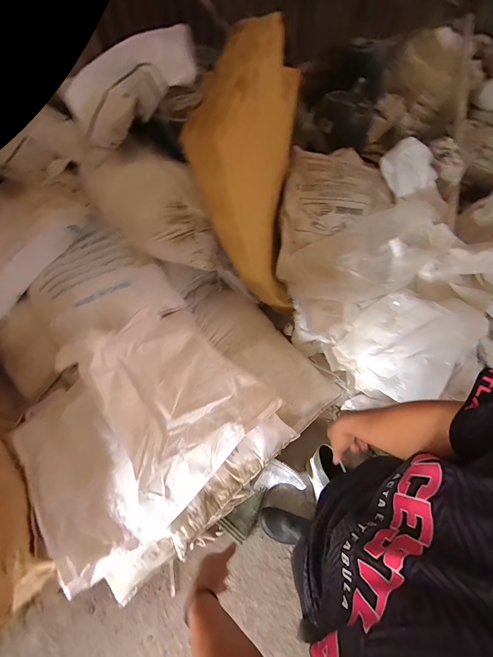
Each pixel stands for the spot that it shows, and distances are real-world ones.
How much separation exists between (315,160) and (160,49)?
0.81 metres

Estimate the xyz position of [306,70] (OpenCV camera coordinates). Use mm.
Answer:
(415, -1779, 2021)

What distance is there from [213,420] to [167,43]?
4.006 ft

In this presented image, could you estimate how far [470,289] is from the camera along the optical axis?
1.11 m

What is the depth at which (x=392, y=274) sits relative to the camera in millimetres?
1301

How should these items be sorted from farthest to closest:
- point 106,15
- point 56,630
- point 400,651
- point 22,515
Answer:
point 106,15 → point 56,630 → point 22,515 → point 400,651

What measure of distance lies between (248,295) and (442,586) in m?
1.33

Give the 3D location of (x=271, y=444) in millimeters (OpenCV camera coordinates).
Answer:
(90, 415, 1051)

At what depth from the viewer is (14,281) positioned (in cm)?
118.3

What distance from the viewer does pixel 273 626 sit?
1.04 m

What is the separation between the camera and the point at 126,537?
88.8cm

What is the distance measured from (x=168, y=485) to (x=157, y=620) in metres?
0.75

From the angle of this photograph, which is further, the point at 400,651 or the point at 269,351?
the point at 269,351

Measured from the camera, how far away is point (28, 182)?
44.66 inches

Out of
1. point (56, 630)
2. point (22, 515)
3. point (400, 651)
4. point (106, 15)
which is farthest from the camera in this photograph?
point (106, 15)

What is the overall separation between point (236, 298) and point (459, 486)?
51.62 inches

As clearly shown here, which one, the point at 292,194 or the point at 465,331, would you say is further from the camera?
the point at 292,194

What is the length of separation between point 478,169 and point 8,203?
2605 mm

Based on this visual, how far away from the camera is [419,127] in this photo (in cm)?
197.8

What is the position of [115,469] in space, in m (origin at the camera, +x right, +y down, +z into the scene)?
(-0.418, 0.451, 0.936)

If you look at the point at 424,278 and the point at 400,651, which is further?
the point at 424,278

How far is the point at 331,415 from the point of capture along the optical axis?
1413mm

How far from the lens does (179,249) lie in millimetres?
1185
